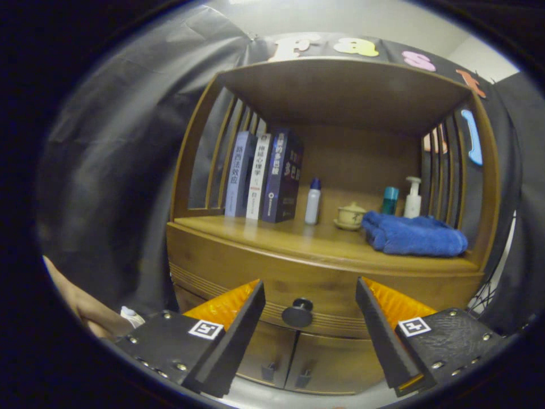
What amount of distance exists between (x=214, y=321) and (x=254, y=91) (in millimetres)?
535

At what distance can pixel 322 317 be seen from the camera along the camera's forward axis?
208 millimetres

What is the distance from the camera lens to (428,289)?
15.5 cm

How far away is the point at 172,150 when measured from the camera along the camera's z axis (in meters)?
0.640

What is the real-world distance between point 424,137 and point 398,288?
1.782ft

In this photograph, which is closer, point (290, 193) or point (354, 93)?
point (354, 93)

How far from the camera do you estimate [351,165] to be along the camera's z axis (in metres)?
0.537

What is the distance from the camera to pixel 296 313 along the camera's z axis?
18.9 centimetres

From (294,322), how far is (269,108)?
0.604 m

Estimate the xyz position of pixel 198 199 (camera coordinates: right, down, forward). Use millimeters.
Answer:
(-298, -24, 709)

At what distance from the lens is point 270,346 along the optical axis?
0.810 ft

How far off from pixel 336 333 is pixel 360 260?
14.3 centimetres

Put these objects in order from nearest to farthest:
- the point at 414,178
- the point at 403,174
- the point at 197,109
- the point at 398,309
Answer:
the point at 398,309
the point at 197,109
the point at 414,178
the point at 403,174

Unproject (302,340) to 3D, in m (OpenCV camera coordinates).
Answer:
(0.033, 0.256, 0.224)

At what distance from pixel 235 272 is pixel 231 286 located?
0.102 ft

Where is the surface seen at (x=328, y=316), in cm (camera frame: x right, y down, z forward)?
(6.8, 17.9, 20.5)

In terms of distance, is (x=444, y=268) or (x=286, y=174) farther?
(x=286, y=174)

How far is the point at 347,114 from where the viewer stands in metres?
0.454

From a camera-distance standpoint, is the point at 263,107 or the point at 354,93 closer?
the point at 354,93

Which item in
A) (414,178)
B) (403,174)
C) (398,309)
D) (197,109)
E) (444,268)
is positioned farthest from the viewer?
(403,174)

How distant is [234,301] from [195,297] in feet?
0.842

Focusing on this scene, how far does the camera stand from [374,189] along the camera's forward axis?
20.00 inches

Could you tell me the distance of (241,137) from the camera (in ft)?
1.540
